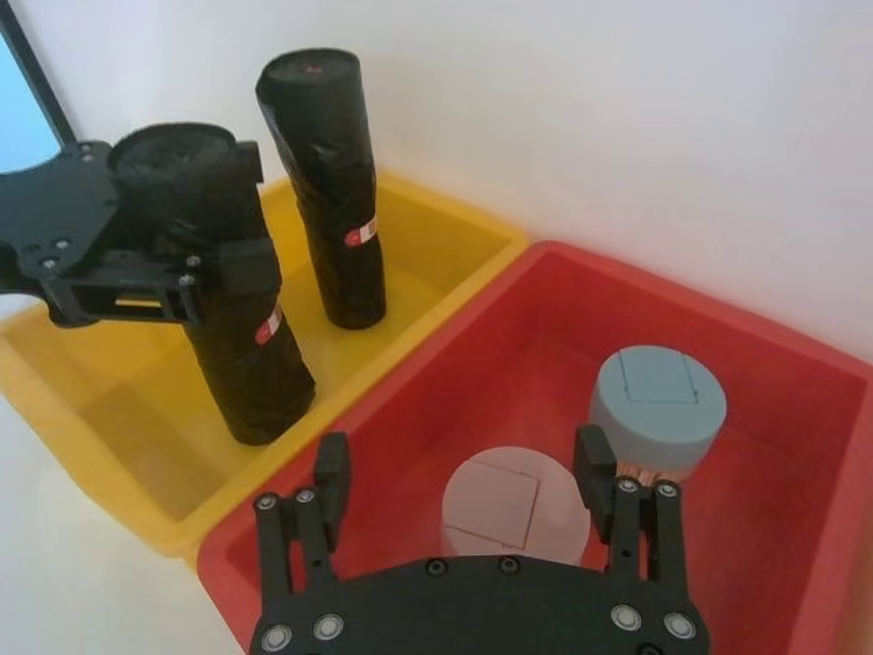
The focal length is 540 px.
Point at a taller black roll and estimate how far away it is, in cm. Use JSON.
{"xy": [310, 92], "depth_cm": 24.4}
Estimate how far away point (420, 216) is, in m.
0.353
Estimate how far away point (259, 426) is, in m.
0.276
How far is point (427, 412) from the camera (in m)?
0.259
